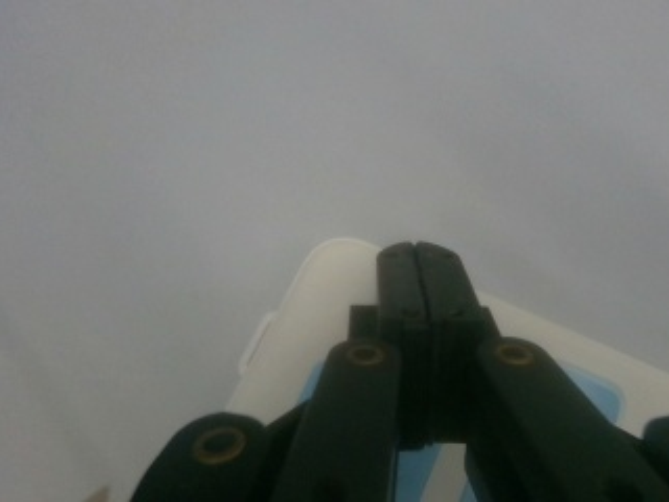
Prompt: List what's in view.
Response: A black gripper, a white object with blue areas, and a plain pale grey surface.

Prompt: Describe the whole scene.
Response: A dark robotic gripper with closed fingers reaches in from the bottom of the view, over a white object with rounded corners and blue areas on it. The object lies on a plain, pale grey surface that fills the rest of the slightly blurry picture.

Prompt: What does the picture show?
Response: It shows a black gripper, its fingers together, over a white and blue object with rounded corners on a light grey surface.

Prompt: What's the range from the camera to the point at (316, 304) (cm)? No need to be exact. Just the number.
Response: 12

